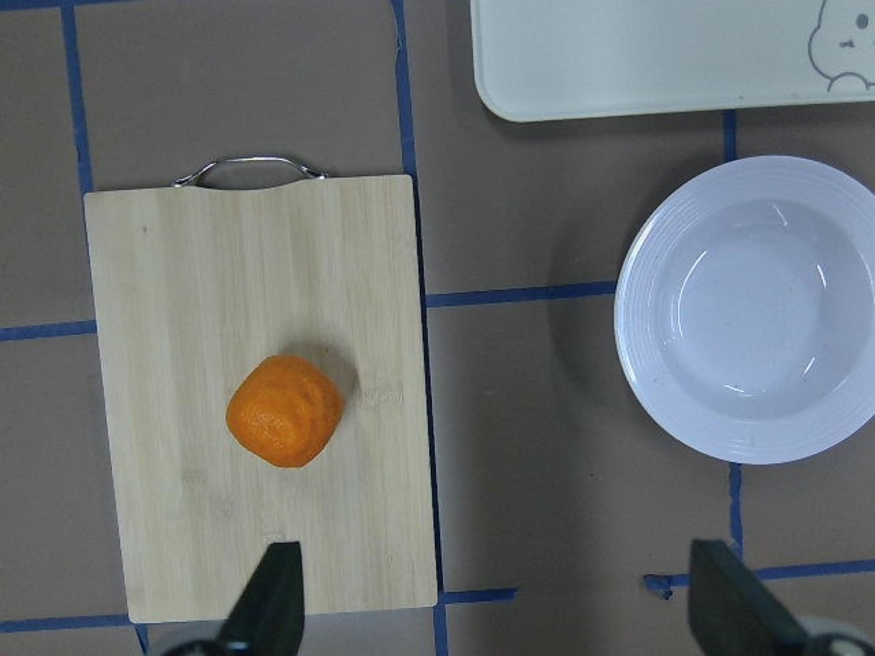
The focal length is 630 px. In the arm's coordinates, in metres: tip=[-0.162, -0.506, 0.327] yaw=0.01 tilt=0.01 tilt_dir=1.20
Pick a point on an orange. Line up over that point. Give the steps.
Orange: pixel (285, 409)
Where the gripper would land: (455, 365)
Gap right in the picture ≈ -0.117 m
Gap up in the picture ≈ -0.021 m
Picture right, in the arm's axes = (cos(yaw), sin(yaw)) = (cos(0.01), sin(0.01)) = (1.000, 0.010)
Picture up, in the arm's axes = (-sin(yaw), cos(yaw)) = (-0.010, 1.000)
Move = gap right × picture right + gap up × picture up = -0.117 × (1.000, 0.010) + (-0.021) × (-0.010, 1.000) = (-0.117, -0.022) m
New position = tip + move = (-0.162, -0.506) + (-0.117, -0.022) = (-0.279, -0.528) m
Distance to move = √((-0.117)² + (-0.022)²) = 0.119 m
Lined up before moving (within 0.02 m)? 0.119 ≥ 0.02, so no
